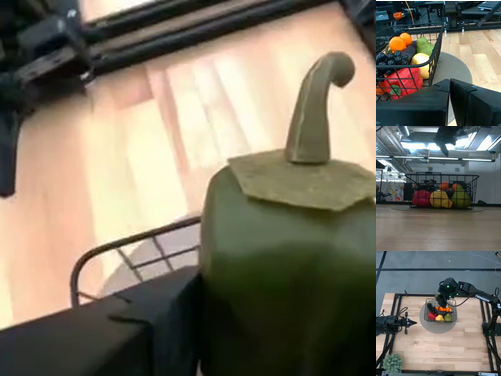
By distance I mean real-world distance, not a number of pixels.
distance point column 190, row 190 and point column 70, row 235
Answer: roughly 130 millimetres
Is the separation between the olive-green pepper near column 297, row 262 and the camera under 43 millimetres? (yes/no)
Answer: no
how far away is point column 39, row 104 from the camera in this shot
Answer: roughly 568 millimetres
Point column 158, row 220 vs point column 218, row 232, which is nearer the lens?
Answer: point column 218, row 232
